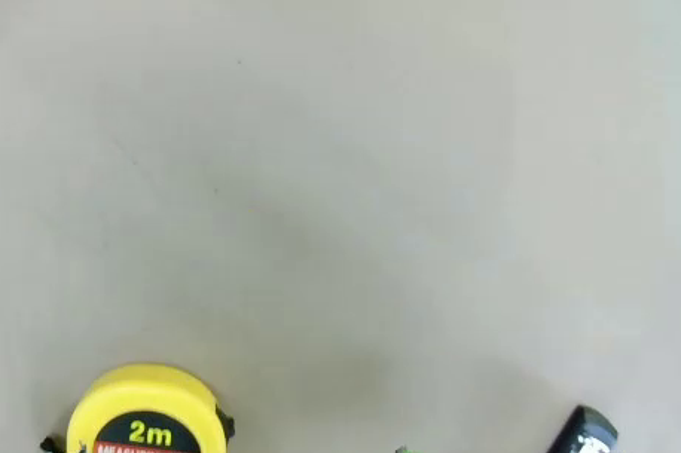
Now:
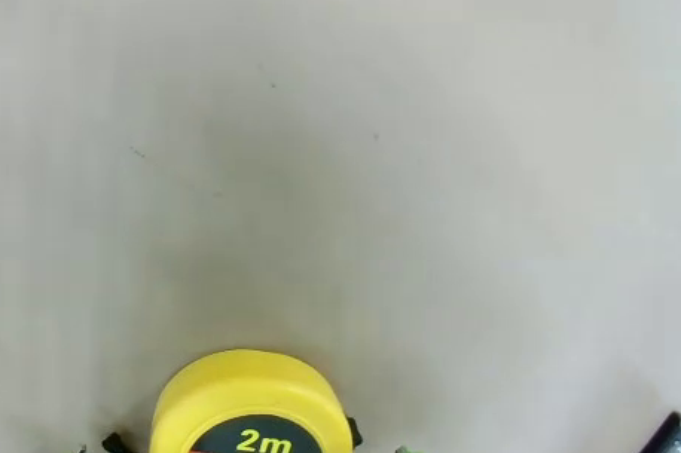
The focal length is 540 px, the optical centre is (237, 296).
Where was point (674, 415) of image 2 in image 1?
[579, 408]
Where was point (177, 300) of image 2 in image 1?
[84, 328]
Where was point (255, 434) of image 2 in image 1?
[141, 426]
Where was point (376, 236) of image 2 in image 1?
[230, 268]
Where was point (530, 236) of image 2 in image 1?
[370, 255]
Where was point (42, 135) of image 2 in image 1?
out of view
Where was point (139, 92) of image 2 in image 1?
[42, 177]
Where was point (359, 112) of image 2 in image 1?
[202, 173]
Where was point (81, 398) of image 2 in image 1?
[23, 410]
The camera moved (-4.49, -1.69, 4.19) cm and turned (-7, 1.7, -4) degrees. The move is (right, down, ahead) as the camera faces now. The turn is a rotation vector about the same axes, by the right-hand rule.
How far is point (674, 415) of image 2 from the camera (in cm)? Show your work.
Match in image 1: (579, 408)
Lens distortion: too large to triangulate
Depth ~ 17.9 cm
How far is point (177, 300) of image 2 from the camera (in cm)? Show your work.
Match in image 1: (84, 328)
Lens distortion: small
With the camera's turn undone = (84, 328) rotated by (7, -1.7, 4) degrees = (67, 251)
Shift in x = 67 - 177 = -110 px
Pixels from centre = 67 - 237 = -170 px
Depth = (focal length * move right - pixels from centre * move ahead) / shift = (540 * (-4.49) - (-170) * 4.19) / (-110) = (-2424.6 - (-712.3)) / (-110) = -1712.3 / (-110) = 15.6 cm
